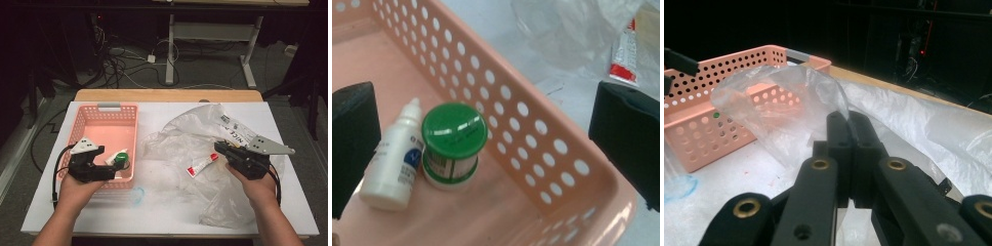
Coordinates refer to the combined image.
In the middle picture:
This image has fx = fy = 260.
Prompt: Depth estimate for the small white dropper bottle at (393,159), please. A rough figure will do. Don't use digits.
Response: one hundred sixty-three millimetres

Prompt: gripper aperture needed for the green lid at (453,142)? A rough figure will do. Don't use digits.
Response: thirty-eight millimetres

